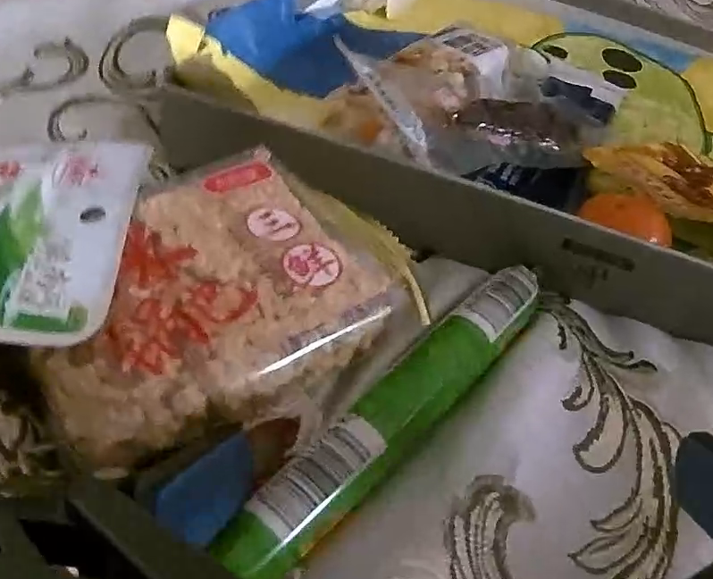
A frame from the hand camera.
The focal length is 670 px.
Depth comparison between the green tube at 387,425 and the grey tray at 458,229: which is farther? I'd go with the grey tray.
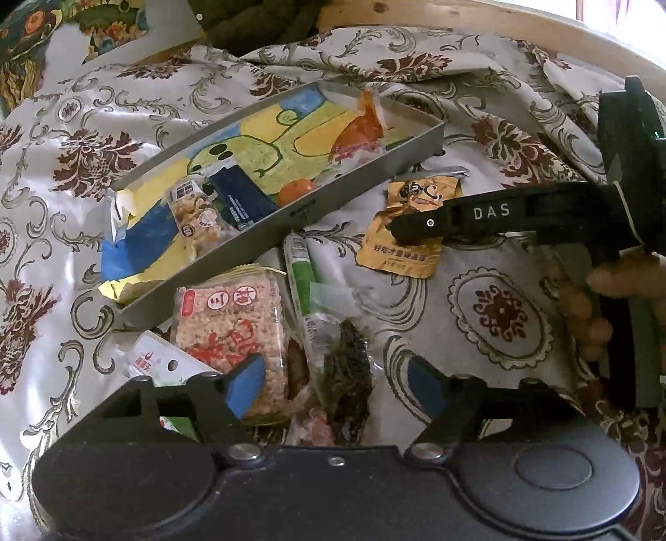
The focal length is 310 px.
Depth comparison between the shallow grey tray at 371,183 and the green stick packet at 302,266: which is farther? I'd go with the shallow grey tray.
